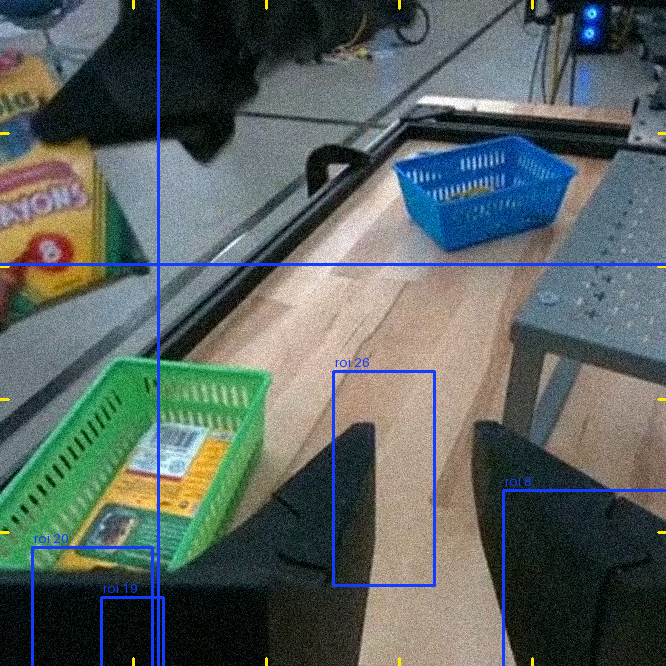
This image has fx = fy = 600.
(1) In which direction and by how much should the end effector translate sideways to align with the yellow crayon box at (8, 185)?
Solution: left by 161 mm
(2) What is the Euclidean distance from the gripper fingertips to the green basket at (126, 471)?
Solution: 308 mm
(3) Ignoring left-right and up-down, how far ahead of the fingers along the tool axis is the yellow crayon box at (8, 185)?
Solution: 155 mm
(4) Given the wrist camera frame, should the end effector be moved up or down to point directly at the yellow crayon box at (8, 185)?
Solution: up
